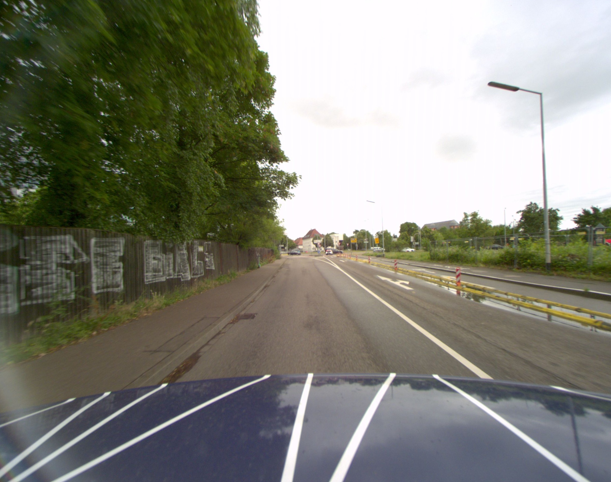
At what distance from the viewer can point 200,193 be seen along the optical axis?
779 cm

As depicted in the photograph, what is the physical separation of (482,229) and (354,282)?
72.7 ft

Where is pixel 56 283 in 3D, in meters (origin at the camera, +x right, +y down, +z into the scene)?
(-4.58, 0.79, 4.56)

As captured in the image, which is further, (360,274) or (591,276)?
(360,274)

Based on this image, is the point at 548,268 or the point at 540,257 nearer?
the point at 548,268

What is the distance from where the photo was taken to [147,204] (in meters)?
7.17

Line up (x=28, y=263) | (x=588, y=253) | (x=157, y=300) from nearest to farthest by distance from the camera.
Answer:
(x=28, y=263) → (x=157, y=300) → (x=588, y=253)

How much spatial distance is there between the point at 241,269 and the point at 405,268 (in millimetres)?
12505

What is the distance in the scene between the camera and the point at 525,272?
1226 cm

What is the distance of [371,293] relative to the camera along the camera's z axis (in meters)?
8.86

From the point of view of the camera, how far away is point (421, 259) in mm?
24491

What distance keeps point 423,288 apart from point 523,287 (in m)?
3.87

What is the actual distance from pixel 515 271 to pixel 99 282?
55.9ft

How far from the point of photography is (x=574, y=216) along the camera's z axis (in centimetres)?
6390

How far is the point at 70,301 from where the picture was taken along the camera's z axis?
4136 mm

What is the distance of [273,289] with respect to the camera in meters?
10.7

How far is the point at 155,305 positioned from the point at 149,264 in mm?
1209

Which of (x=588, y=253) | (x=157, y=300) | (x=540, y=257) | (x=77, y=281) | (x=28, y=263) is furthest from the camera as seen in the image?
(x=540, y=257)

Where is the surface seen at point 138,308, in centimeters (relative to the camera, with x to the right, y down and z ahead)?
(-404, 165, 594)

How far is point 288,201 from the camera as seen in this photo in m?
11.4

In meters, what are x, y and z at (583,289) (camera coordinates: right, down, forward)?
(9.44, 1.66, 7.94)

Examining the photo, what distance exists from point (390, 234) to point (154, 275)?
196 feet

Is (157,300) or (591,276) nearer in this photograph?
(157,300)
